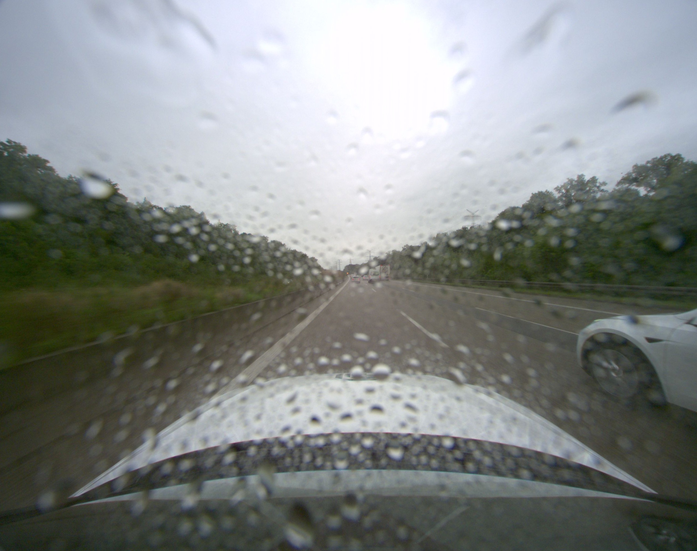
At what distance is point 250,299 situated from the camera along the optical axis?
7.60 m

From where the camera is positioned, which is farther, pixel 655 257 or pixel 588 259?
pixel 588 259

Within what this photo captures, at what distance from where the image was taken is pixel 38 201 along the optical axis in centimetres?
3489

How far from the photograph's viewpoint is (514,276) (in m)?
27.0

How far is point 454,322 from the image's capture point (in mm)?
8010

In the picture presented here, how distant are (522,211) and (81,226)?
102887mm

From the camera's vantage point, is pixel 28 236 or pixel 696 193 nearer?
pixel 696 193

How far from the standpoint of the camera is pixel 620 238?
17.2 m

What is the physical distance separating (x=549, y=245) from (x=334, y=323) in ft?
72.5

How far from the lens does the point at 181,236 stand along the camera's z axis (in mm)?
61477

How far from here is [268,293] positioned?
942 centimetres

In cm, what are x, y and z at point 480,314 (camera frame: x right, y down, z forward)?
(468, 146, 959)

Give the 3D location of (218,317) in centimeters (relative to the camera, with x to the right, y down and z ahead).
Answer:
(-292, 93, 564)

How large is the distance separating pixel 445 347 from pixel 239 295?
5.21 meters

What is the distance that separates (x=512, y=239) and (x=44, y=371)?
84.2m

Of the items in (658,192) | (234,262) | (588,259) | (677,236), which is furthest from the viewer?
(234,262)

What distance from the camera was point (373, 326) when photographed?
7.85 m

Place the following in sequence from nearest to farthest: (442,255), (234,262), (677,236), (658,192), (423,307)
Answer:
1. (423,307)
2. (677,236)
3. (658,192)
4. (442,255)
5. (234,262)

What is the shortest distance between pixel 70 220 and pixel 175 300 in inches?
2048

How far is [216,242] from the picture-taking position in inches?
3071

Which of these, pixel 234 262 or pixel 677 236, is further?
pixel 234 262

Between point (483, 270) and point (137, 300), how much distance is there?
36.7 m

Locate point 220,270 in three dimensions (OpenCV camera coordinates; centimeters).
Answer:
(-2969, -74, 5806)
